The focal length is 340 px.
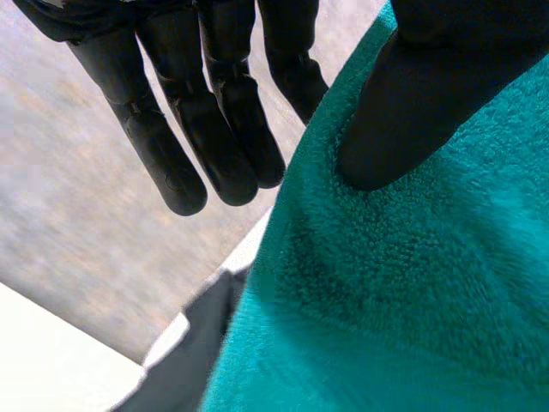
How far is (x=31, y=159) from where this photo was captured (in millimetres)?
557

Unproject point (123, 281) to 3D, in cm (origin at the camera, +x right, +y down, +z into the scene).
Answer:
(-28.7, 13.8, 63.2)

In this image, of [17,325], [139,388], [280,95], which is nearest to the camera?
[139,388]

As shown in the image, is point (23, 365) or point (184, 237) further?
point (184, 237)

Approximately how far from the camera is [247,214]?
0.683 metres

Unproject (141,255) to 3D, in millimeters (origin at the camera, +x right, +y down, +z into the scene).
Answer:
(-252, 88, 635)

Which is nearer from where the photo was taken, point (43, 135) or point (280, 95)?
point (43, 135)

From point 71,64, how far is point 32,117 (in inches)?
4.25

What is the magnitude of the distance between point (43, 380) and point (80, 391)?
0.056m

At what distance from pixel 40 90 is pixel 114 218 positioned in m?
0.239

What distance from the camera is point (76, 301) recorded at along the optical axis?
61.2 cm

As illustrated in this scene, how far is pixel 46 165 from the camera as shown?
56.5 centimetres

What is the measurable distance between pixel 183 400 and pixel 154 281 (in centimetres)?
39.5

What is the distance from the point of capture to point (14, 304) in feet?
1.807

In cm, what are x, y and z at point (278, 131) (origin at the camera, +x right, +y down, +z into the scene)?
(0.6, -15.5, 67.8)

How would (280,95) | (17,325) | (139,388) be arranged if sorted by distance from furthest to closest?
(280,95)
(17,325)
(139,388)

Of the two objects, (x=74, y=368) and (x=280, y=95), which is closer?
(x=74, y=368)

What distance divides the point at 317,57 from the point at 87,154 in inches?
18.63

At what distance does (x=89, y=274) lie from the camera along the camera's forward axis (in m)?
0.612

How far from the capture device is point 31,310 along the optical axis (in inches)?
22.29

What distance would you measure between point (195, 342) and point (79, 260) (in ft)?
1.194

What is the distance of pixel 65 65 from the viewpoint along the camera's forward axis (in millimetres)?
551

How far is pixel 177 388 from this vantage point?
11.96 inches
